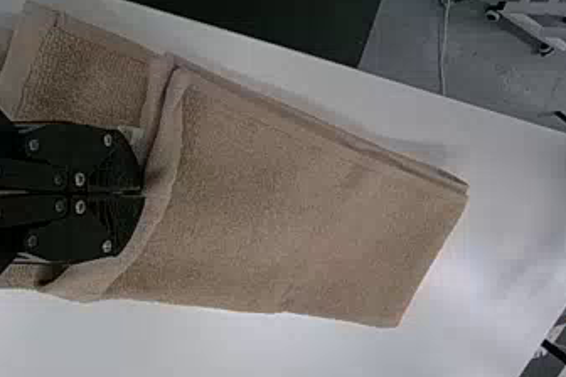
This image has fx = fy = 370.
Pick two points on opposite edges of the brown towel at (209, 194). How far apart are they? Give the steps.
Physical size ≈ 17.0 cm
Endpoints: (167, 301), (249, 93)
Apparent size = √((249 - 167)² + (301 - 93)²) = 224 px
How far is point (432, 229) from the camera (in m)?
0.375
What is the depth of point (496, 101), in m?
1.627
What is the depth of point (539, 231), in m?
0.551
